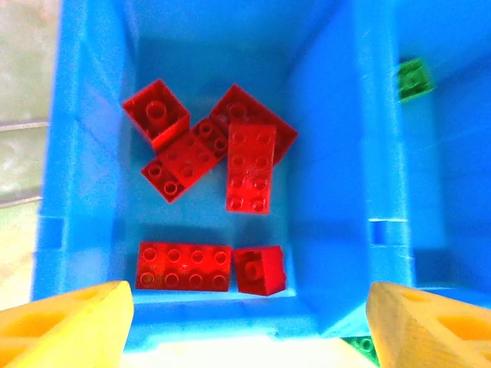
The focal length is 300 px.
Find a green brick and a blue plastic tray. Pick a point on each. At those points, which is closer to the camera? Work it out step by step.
Green brick: pixel (415, 80), depth ≈ 26.7 cm
Blue plastic tray: pixel (382, 198), depth ≈ 14.6 cm
Comparison: 14.6 < 26.7
Closer to the camera: blue plastic tray
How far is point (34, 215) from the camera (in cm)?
21.5
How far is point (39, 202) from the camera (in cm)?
21.7
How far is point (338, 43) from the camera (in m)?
0.176
